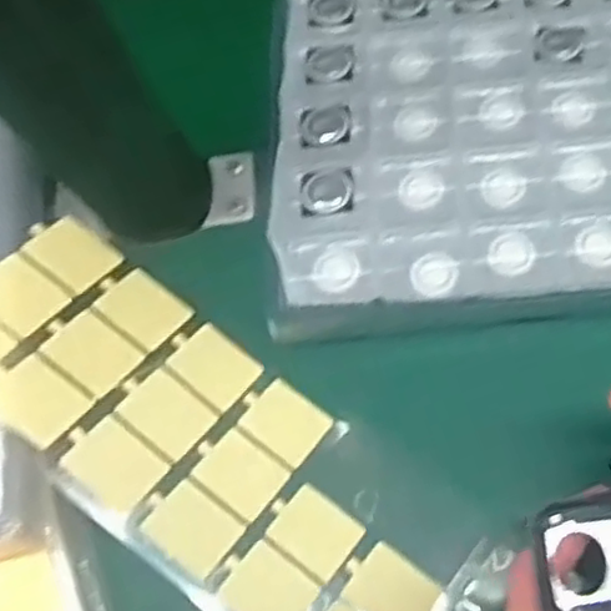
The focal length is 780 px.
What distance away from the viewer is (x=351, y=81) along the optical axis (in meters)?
0.424

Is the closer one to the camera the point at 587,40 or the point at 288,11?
the point at 587,40

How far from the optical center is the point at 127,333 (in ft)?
1.231

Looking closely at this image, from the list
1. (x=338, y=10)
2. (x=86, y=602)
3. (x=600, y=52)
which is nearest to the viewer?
(x=86, y=602)

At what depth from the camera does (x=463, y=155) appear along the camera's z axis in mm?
386

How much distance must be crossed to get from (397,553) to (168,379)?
0.127m

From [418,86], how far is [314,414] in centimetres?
18.1

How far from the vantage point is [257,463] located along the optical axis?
1.173ft

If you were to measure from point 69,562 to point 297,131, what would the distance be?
22.7cm

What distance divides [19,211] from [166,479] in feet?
0.500

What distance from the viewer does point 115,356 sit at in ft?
1.214

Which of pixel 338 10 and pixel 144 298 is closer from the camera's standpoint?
pixel 144 298

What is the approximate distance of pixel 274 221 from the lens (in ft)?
1.268

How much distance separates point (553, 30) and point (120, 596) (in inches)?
13.74

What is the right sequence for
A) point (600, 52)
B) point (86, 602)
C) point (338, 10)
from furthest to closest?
point (338, 10)
point (600, 52)
point (86, 602)

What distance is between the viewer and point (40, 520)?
34.9 centimetres

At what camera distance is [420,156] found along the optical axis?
392 millimetres

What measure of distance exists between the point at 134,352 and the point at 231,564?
0.337ft

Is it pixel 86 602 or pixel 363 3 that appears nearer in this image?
pixel 86 602

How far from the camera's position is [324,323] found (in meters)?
0.364

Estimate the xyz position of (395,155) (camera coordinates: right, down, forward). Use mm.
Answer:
(47, -76, 396)

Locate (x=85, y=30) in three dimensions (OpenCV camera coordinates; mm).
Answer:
(-76, -99, 310)

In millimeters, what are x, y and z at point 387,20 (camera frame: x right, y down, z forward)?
(48, -160, 443)
